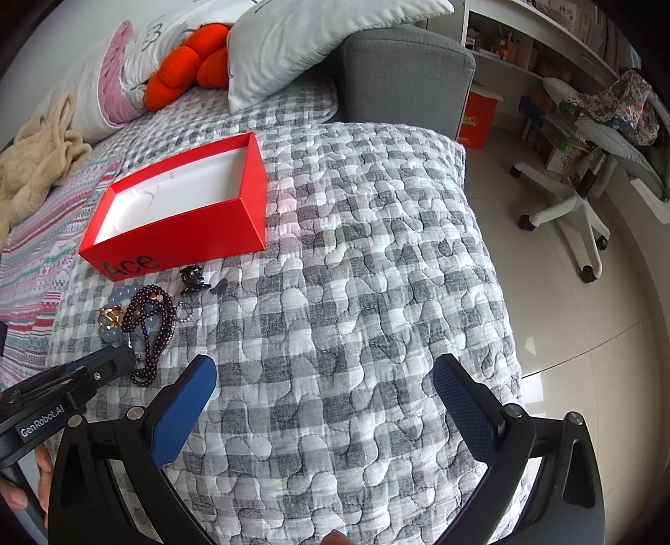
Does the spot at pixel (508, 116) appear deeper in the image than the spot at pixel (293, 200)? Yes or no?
yes
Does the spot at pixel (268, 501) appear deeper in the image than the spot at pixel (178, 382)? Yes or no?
yes
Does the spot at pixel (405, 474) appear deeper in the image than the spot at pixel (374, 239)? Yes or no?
no
